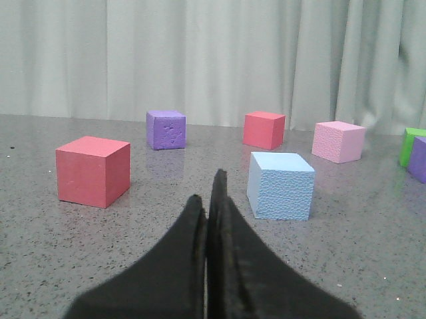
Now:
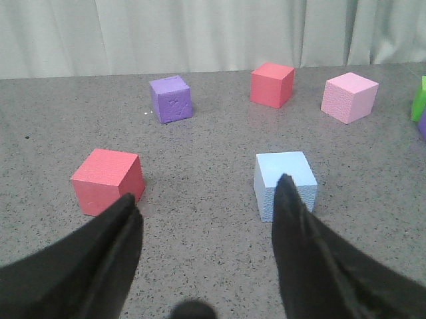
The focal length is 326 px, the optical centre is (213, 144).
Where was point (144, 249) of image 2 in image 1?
[122, 229]
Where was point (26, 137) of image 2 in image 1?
[12, 148]
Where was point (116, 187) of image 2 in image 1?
[104, 158]
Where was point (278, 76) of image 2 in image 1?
[270, 117]
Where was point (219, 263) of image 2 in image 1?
hidden
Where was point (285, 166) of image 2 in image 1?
[281, 161]
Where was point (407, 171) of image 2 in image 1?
[404, 196]
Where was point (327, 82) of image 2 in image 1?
[317, 124]
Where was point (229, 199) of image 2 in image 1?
hidden
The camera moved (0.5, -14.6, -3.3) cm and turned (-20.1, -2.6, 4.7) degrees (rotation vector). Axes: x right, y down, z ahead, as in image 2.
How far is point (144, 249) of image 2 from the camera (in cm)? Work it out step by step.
In image 1: (122, 229)
Lens distortion: small
Without the rotation = (122, 229) rotated by (20.1, 2.6, -4.7) degrees = (143, 119)
Shift in y = 119 − 249 = -130 px
Pixels from centre = 119 − 144 = -25 px
Depth = (focal length × move down − pixels from centre × move ahead) / shift = (326 × (-14.6) − (-25) × (-3.3)) / (-130) = (-4759.6 − 82.5) / (-130) = -4842.1 / (-130) = 37.2 cm
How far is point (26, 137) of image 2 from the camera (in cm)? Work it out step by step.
In image 1: (12, 148)
Lens distortion: small
Without the rotation = (12, 148) rotated by (20.1, 2.6, -4.7) degrees = (19, 48)
Shift in y = 48 − 137 = -89 px
Pixels from centre = 48 − 144 = -96 px
Depth = (focal length × move down − pixels from centre × move ahead) / shift = (326 × (-14.6) − (-96) × (-3.3)) / (-89) = (-4759.6 − 316.8) / (-89) = -5076.4 / (-89) = 57.0 cm
